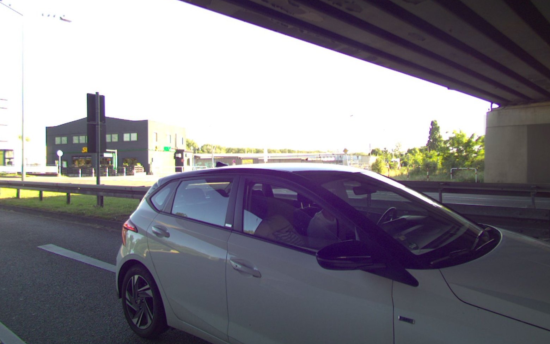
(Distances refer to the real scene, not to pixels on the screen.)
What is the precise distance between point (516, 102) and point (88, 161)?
58273mm

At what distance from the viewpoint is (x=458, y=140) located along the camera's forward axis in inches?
1960

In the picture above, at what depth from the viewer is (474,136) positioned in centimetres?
4968

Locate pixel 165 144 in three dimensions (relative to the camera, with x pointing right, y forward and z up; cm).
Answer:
(-1619, 5120, 403)

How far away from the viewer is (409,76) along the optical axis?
14742 millimetres

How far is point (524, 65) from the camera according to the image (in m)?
13.7

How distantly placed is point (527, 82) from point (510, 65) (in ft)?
20.6

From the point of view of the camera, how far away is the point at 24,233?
7518 millimetres

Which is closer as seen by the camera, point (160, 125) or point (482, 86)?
point (482, 86)

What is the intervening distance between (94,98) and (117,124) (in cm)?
4113

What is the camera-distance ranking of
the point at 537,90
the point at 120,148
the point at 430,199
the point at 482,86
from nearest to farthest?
the point at 430,199, the point at 482,86, the point at 537,90, the point at 120,148

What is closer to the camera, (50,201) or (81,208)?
(81,208)

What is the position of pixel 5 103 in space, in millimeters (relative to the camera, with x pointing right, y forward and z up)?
(-16565, 20761, 4119)

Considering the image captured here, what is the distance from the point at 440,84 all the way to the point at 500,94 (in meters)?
5.38

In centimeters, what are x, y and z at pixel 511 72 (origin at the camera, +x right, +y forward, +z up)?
(1092, 1662, 450)

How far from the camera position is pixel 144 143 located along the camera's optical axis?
47.0 meters

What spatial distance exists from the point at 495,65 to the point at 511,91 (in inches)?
240

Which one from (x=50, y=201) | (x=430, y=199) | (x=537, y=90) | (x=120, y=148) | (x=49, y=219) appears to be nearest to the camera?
(x=430, y=199)

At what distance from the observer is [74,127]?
4986 centimetres

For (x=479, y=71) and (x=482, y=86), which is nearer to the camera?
(x=479, y=71)

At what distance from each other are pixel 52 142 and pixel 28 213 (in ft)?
160

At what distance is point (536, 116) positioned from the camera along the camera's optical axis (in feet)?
67.5

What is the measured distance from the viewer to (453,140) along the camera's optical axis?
1988 inches
